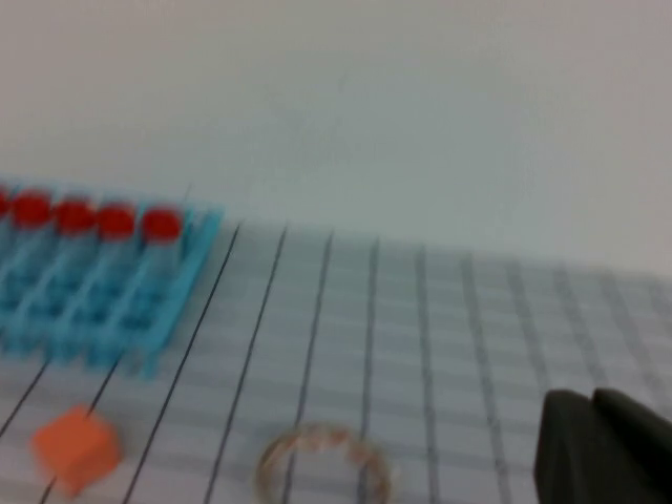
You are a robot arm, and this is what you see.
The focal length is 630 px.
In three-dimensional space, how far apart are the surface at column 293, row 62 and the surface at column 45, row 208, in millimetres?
Around 262 millimetres, point to point.
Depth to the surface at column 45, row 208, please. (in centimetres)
Approximately 58.3 centimetres.
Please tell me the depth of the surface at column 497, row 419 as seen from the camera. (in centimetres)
The depth is 47.5 centimetres.
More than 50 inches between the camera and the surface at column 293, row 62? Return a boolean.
false
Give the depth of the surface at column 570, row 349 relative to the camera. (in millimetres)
Close to 553 millimetres.
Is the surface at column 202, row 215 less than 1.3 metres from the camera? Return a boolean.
true
